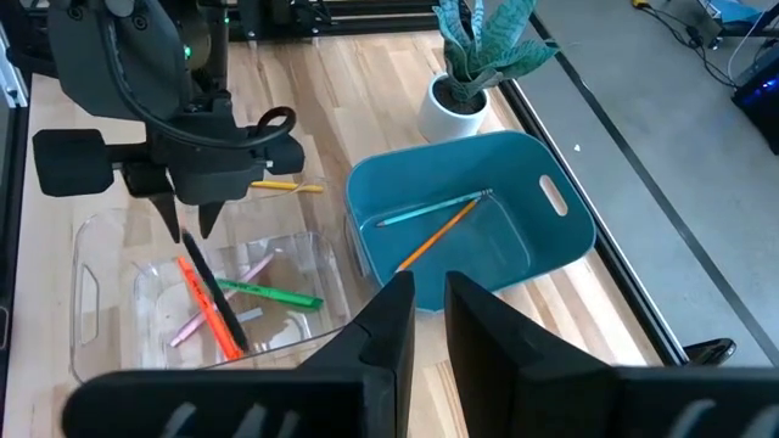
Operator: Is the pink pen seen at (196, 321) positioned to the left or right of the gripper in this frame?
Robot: left
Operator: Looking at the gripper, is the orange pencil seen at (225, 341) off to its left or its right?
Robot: left
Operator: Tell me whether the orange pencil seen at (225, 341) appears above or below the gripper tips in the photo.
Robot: below
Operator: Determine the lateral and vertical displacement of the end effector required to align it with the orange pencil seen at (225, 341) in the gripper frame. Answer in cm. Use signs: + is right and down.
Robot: -20.1, 22.3
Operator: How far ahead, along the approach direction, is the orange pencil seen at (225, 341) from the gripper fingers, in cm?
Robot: 26.5
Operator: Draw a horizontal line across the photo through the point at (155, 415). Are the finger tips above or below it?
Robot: above
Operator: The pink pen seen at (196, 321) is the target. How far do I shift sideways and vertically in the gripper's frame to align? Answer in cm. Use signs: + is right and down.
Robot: -23.7, 20.6
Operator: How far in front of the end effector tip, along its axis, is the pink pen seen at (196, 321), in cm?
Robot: 27.7
